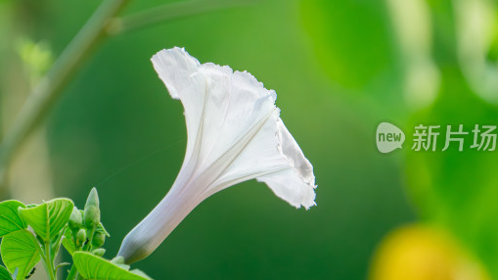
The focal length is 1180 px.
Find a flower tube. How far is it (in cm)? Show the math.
Location: (221, 145)
Opposite edges: (141, 258), (252, 76)
Size in the image = √((252 - 141)² + (258 - 76)²) = 213 px
Real size ≈ 6.9 cm
Depth = focal length · real size / size in the image = 1180 · 6.9 / 213 = 38.2 cm
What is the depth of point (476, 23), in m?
0.67
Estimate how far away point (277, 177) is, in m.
0.38
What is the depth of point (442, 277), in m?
0.82
